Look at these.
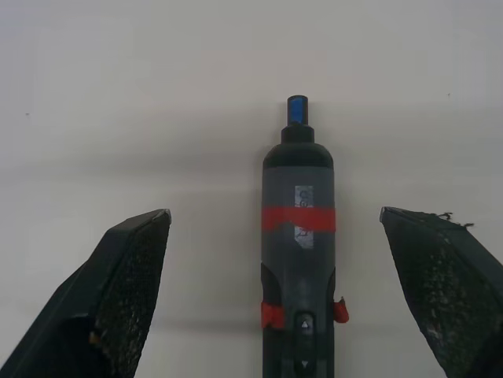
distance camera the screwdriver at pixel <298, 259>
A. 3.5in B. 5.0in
B
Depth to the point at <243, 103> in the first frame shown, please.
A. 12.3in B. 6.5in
B
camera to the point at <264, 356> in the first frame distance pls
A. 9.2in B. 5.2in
B
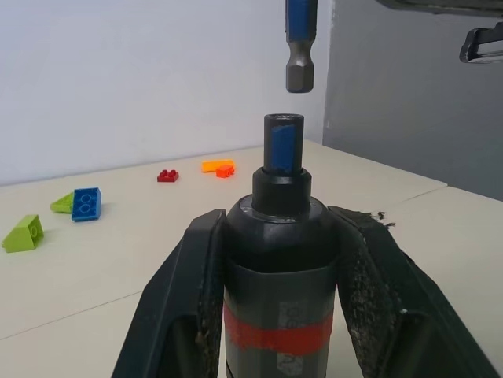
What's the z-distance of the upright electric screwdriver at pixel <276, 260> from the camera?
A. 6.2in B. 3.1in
B
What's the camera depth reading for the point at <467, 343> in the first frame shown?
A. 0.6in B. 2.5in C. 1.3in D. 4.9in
B
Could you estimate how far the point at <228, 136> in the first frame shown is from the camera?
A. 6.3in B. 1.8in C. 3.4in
A
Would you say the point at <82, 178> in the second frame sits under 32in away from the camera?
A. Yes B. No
A
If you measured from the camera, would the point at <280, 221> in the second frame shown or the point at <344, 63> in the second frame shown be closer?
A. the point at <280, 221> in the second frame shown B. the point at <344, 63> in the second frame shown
A
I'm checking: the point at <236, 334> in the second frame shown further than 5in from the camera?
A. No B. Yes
A
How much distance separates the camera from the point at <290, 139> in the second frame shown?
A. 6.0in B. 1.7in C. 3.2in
C
